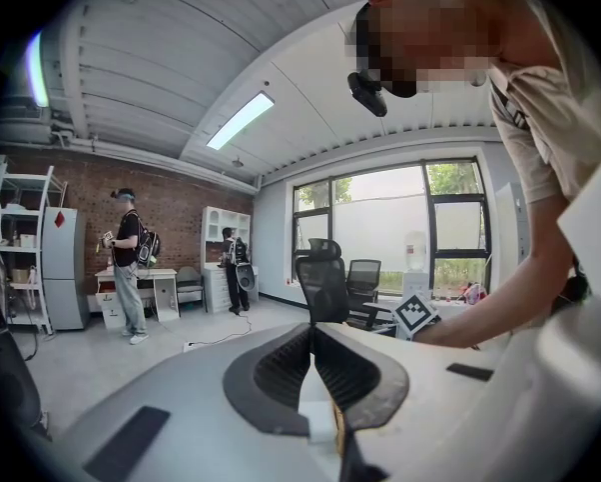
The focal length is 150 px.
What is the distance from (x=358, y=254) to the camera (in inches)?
99.45

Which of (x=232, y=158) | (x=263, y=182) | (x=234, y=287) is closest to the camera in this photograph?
(x=234, y=287)

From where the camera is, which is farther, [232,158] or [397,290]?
[232,158]

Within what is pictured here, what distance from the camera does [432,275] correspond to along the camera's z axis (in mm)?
1740

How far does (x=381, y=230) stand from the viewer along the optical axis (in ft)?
7.59

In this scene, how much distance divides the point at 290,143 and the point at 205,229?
7.125ft

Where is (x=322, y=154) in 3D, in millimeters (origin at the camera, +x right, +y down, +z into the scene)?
(398, -1591, 2536)

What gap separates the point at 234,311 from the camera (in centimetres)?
230.1

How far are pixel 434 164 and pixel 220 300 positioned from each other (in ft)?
14.18

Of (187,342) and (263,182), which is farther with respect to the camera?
(263,182)

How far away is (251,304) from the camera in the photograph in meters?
2.86

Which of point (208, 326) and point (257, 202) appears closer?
point (208, 326)

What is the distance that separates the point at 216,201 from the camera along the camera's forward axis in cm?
302.7

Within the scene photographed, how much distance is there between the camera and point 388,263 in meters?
2.22

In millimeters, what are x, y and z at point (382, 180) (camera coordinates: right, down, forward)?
(1420, -1066, 2315)

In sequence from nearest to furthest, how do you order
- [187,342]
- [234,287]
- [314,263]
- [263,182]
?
[314,263], [187,342], [234,287], [263,182]

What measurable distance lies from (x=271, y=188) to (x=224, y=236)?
166.0cm

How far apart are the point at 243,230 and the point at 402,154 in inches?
133.02

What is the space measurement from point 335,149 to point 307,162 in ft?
1.94

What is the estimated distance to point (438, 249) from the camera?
175.7 cm

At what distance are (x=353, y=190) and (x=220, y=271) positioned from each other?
2816mm

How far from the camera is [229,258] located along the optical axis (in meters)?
2.31

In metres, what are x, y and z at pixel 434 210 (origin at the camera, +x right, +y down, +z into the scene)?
(2.041, -0.486, 1.799)
